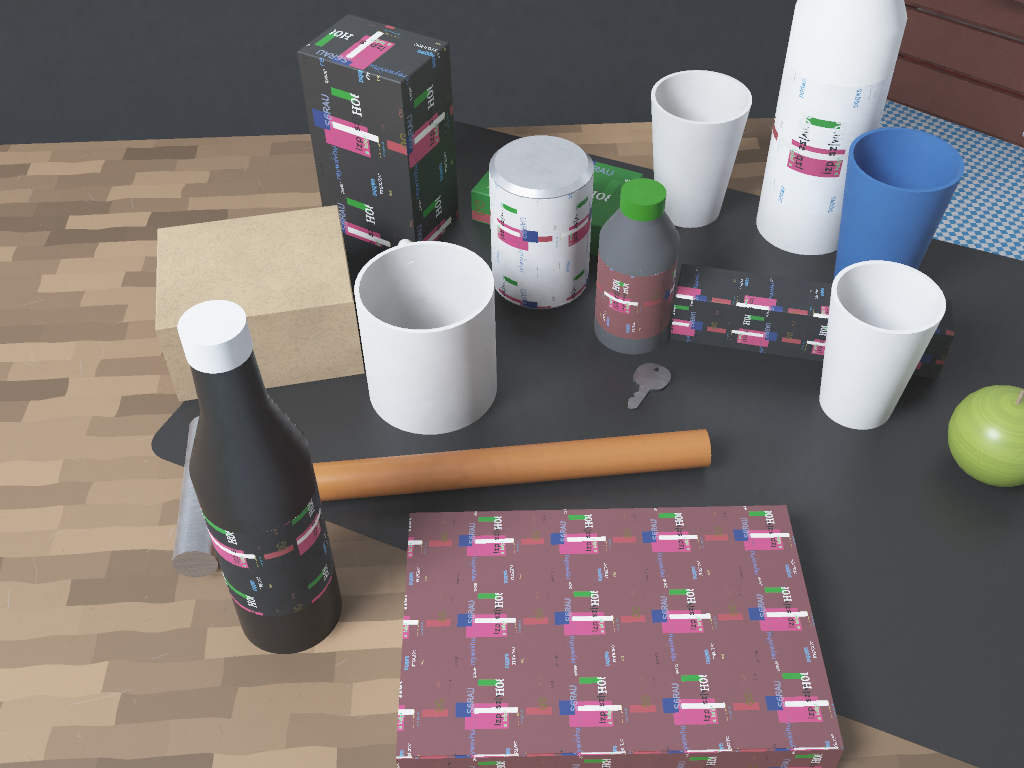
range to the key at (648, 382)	78 cm
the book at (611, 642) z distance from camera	61 cm
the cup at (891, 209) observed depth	76 cm
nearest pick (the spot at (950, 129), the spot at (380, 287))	the spot at (380, 287)
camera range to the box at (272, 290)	75 cm
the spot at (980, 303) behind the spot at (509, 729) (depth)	26 cm
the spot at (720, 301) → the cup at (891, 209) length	13 cm
